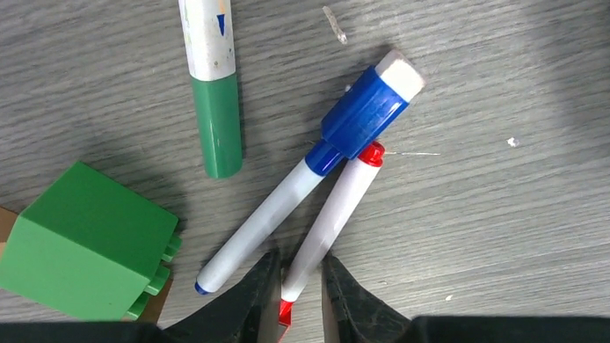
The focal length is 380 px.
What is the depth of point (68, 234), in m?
0.105
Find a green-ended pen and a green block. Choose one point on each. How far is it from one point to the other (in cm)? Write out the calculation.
Green-ended pen: at (221, 94), depth ≈ 10.4 cm
Green block: at (92, 239), depth ≈ 10.9 cm
Difference in the image plane ≈ 5.6 cm
Depth difference = 10.9 − 10.4 = 0.5 cm
Total distance = √(difference in the image plane² + depth difference²) = √(5.6² + 0.5²) = 5.6 cm
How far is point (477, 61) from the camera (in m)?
0.108
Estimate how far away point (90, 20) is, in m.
0.102
